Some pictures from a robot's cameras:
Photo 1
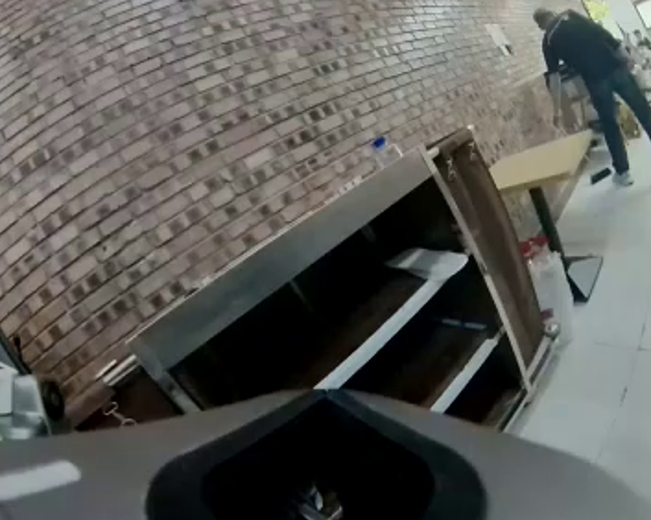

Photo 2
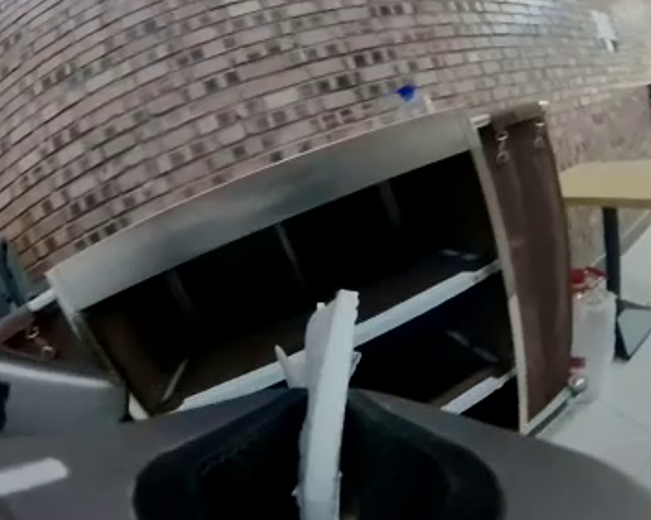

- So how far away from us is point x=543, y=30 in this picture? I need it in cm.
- about 98.0cm
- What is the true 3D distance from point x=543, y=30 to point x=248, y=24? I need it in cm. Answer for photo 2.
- about 150.5cm
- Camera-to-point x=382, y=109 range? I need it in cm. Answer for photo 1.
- about 123.1cm
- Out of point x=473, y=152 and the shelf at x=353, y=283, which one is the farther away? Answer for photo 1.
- the shelf at x=353, y=283
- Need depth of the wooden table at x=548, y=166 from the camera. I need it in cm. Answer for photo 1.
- about 97.7cm
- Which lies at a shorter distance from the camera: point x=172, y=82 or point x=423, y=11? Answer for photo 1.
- point x=172, y=82
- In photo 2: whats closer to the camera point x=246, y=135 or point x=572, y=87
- point x=246, y=135
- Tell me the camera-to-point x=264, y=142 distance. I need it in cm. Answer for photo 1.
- about 100.9cm
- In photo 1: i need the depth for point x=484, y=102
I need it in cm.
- about 157.0cm
